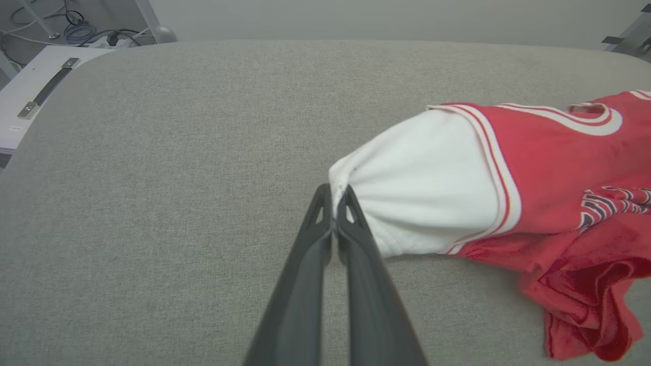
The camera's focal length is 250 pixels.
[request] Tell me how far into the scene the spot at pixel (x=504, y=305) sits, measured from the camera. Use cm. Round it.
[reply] 21 cm.
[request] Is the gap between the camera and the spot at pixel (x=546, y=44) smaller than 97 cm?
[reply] Yes.
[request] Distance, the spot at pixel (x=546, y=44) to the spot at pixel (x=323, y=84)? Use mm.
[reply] 712 mm.
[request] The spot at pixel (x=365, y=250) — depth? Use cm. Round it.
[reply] 7 cm.
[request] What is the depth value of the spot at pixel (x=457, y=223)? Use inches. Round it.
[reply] 6 in.
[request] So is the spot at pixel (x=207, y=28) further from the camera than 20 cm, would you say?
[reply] Yes.
